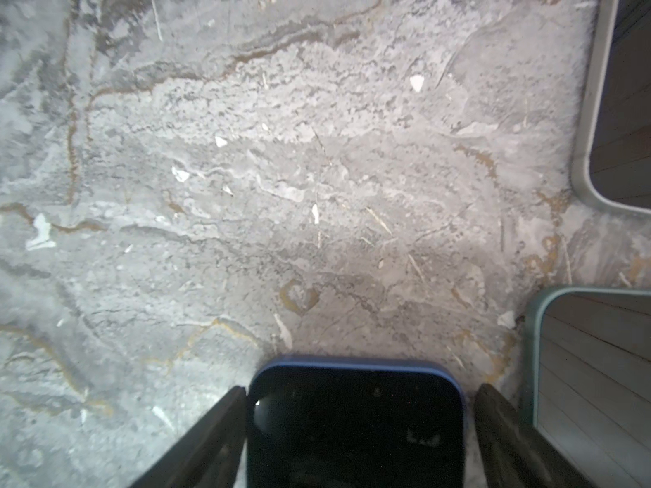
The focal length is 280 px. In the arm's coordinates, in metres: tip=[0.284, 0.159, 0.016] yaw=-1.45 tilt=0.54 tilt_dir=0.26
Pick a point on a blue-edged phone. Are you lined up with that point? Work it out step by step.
Blue-edged phone: pixel (354, 428)
Spot straight below the gripper: (357, 400)
Offset right in the image ≈ -0.001 m
Offset up in the image ≈ -0.007 m
Image right, in the arm's axes = (cos(yaw), sin(yaw)) = (cos(-1.45), sin(-1.45)) = (0.121, -0.993)
Image up, in the arm's axes = (-sin(yaw), cos(yaw)) = (0.993, 0.121)
Move = offset right * image right + offset up * image up = -0.001 * (0.121, -0.993) + (-0.007) * (0.993, 0.121) = (-0.007, 0.000) m
Target = tip + move = (0.284, 0.159) + (-0.007, 0.000) = (0.277, 0.159) m
Distance to move = sqrt((-0.007)^2 + 0.000^2) = 0.007 m
Lined up (within 0.02 m)? 0.007 < 0.02, so yes
